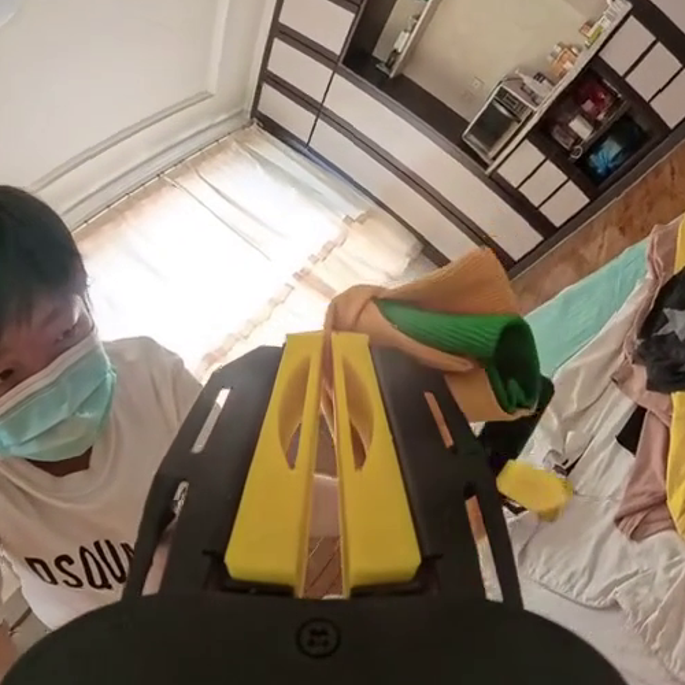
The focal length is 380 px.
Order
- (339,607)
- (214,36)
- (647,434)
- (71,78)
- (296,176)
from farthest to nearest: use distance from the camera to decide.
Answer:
(296,176) > (214,36) > (71,78) > (647,434) > (339,607)

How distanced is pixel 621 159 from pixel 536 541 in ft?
8.878

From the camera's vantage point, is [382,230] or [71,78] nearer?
[71,78]

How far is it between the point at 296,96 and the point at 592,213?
2.595m

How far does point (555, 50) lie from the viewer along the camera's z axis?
199.1 cm

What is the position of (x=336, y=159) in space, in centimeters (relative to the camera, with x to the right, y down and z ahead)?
(-4.0, -166.9, 329.5)

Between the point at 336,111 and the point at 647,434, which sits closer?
the point at 647,434

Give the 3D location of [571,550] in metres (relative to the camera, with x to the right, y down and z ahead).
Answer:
(0.257, 0.227, 0.350)

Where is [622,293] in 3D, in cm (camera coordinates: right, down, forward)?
(52.1, -8.8, 60.7)

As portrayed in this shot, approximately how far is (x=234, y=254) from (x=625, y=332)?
2.752 metres

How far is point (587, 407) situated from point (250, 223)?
2.922 metres

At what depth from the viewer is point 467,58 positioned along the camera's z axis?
94.50 inches

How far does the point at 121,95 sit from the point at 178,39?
59.9 centimetres

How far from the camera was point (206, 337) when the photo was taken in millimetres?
2572

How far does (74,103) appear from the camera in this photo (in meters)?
1.854

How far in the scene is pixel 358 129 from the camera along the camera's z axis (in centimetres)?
294.7

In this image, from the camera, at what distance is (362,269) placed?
10.215ft

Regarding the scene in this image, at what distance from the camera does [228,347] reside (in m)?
2.586

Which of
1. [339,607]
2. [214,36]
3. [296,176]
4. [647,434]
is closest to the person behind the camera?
[339,607]

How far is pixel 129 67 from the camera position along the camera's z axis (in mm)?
2004

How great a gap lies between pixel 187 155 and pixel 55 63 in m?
1.558

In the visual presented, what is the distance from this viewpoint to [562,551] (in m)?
0.360

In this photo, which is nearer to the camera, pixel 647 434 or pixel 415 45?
pixel 647 434
